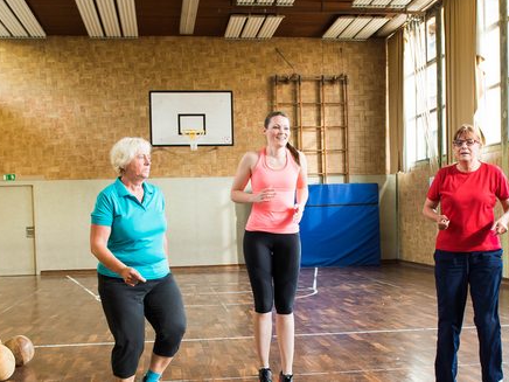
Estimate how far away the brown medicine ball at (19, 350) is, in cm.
573.0
